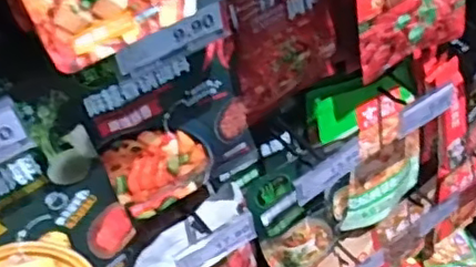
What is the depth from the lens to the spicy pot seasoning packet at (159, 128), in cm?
64.2
